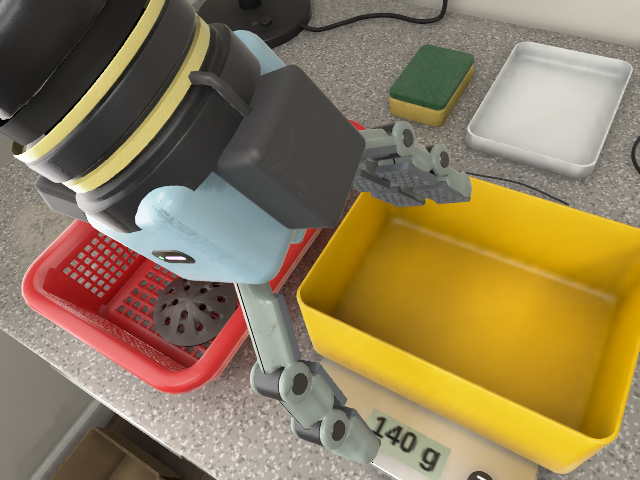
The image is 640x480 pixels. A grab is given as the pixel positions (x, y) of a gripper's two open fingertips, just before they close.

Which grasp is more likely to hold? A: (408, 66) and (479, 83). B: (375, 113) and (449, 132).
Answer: A

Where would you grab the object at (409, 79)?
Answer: [[388, 94], [452, 122]]

